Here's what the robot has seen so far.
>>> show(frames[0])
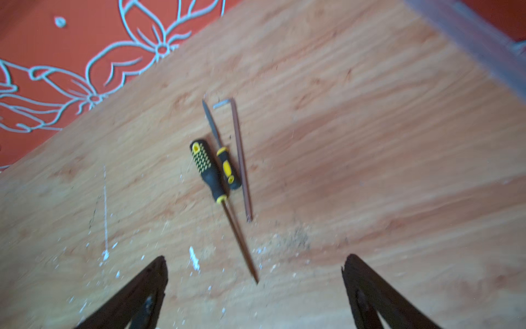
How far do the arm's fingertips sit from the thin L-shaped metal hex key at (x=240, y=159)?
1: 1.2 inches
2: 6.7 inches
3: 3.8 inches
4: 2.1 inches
2
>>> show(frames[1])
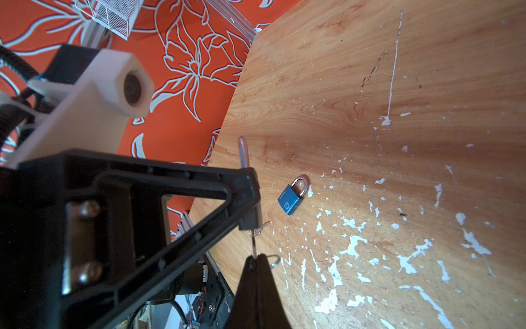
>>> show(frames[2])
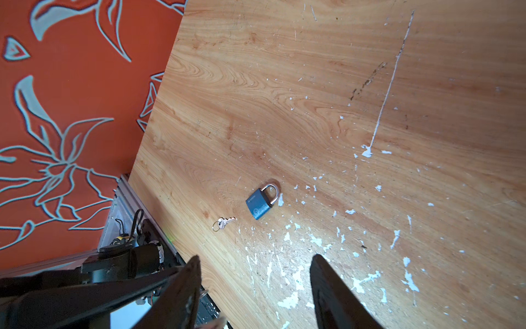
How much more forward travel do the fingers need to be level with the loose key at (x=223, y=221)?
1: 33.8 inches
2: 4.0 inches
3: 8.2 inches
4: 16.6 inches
3
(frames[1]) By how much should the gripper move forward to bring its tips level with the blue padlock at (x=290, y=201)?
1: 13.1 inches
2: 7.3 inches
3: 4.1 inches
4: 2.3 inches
2
